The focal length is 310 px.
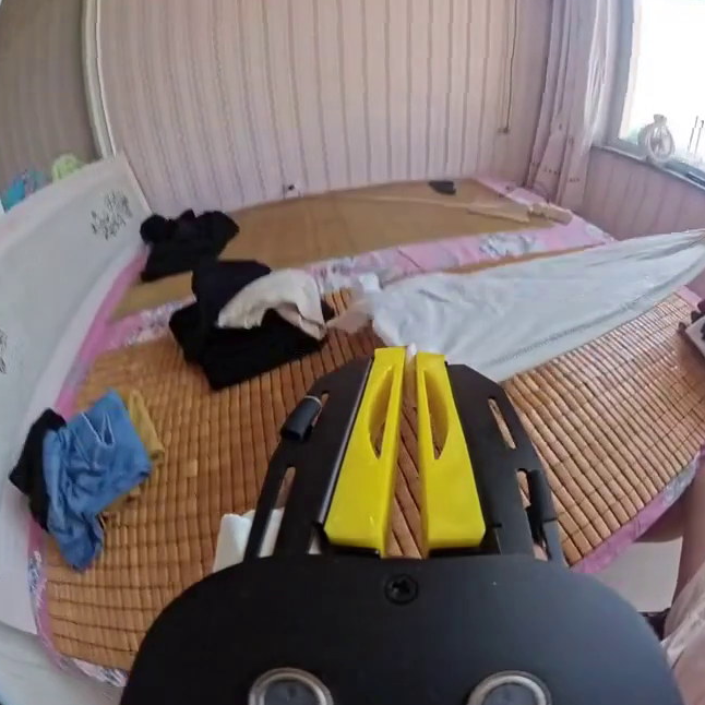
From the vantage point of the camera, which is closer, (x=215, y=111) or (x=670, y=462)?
(x=670, y=462)

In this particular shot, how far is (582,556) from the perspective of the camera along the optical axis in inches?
12.36

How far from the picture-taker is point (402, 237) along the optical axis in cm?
112.8

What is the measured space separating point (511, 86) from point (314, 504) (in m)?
2.434

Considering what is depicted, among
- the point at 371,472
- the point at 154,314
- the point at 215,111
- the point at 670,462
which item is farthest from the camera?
the point at 215,111

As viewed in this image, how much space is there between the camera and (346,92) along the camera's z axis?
53.61 inches

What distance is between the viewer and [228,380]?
2.170 feet

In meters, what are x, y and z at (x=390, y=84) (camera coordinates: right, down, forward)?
(0.136, -1.522, 1.357)

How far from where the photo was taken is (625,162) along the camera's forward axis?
113.6 centimetres

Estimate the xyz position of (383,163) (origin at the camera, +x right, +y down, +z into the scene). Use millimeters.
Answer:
(149, -1161, 1685)

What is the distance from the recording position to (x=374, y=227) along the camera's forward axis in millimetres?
1222

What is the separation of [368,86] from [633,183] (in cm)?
167.6

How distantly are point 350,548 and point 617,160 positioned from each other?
2296mm

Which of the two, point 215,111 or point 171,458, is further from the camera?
point 215,111

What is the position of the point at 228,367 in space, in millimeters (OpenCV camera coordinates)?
(-280, 33, 677)

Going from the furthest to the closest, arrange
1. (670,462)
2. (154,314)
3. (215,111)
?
(215,111) > (154,314) > (670,462)

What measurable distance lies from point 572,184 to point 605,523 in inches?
82.46

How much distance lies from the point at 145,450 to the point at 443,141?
6.955 feet

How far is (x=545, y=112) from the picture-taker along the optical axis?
1443 mm

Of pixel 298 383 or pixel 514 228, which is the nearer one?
pixel 298 383

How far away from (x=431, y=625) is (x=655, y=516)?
2.104 ft

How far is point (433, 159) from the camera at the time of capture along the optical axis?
5.627 feet

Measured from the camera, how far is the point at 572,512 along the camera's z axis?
0.366m
